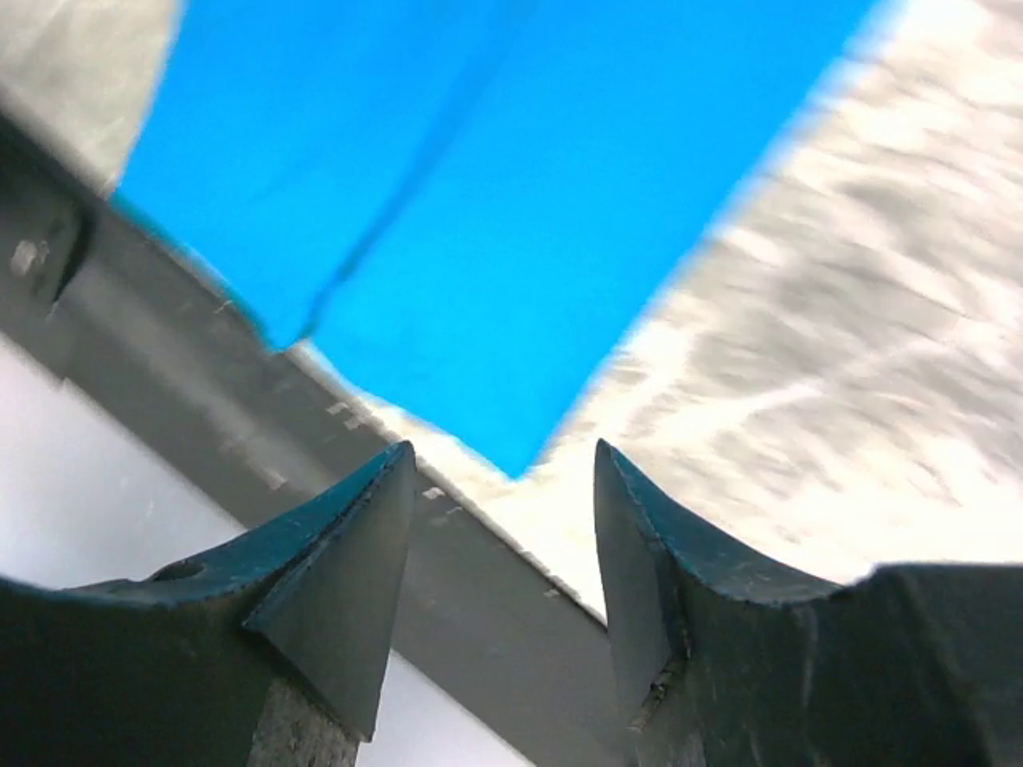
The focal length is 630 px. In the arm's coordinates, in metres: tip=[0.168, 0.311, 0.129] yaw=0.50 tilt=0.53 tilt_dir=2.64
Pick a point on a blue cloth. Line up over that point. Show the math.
Blue cloth: at (569, 136)
Spot straight below the gripper: (599, 310)
Offset right in the image ≈ -0.013 m
Offset up in the image ≈ 0.064 m
Image right, in the arm's axes = (cos(yaw), sin(yaw)) = (cos(0.50), sin(0.50)) = (0.878, 0.479)
Image up, in the arm's axes = (-sin(yaw), cos(yaw)) = (-0.479, 0.878)
Move = offset right × image right + offset up × image up = -0.013 × (0.878, 0.479) + 0.064 × (-0.479, 0.878) = (-0.042, 0.050) m
Goal = tip + move = (0.168, 0.311) + (-0.042, 0.050) = (0.126, 0.361) m
Length of the move = √((-0.042)² + 0.050²) = 0.065 m
Lined up to begin with (within 0.02 m)? 0.065 ≥ 0.02, so no
